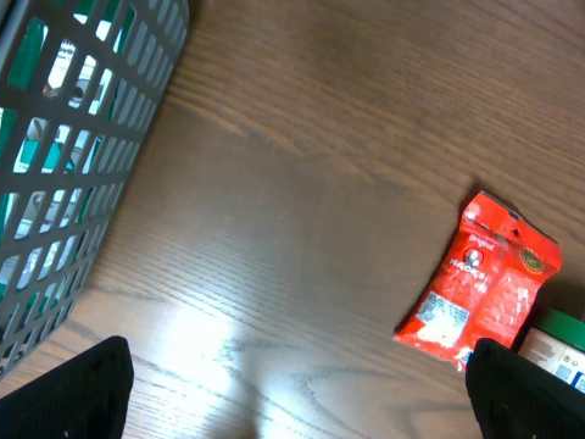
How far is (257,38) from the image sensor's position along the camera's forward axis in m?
0.382

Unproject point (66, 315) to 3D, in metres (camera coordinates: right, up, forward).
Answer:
(-0.213, -0.090, 0.373)

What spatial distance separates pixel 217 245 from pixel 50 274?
15.3 cm

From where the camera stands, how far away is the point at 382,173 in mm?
395

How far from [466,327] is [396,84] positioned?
9.67 inches

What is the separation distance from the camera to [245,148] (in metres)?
0.389

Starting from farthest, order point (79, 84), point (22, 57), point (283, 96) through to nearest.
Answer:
1. point (283, 96)
2. point (79, 84)
3. point (22, 57)

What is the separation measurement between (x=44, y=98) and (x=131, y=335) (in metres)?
0.291

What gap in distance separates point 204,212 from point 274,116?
4.62 inches

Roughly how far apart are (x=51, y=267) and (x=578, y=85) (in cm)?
50.1

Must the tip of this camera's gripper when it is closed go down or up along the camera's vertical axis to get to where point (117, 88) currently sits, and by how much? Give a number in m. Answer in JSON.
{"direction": "up", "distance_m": 0.116}

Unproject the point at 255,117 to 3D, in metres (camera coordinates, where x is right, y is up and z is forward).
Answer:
(-0.036, 0.099, 0.387)

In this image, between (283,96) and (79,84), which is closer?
(79,84)

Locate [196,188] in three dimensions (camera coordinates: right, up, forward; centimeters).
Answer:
(-9.4, 3.1, 39.1)

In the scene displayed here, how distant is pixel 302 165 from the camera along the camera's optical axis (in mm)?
392

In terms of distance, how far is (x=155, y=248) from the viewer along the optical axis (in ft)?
1.294

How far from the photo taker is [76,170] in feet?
0.782

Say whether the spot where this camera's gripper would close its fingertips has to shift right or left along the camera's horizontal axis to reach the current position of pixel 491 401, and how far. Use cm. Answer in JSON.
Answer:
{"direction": "right", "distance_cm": 4.2}

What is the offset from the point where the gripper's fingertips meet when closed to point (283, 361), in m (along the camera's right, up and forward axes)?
(-0.009, -0.112, 0.312)

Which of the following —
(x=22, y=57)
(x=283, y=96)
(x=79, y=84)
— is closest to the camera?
(x=22, y=57)

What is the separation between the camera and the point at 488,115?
1.291ft

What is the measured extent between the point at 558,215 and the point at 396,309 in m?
0.194

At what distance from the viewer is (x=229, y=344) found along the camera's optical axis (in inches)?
15.90

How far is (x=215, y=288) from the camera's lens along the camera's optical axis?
399 millimetres

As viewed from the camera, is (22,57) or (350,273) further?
(350,273)

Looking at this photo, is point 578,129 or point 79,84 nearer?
point 79,84

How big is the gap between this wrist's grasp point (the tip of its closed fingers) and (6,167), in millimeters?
150
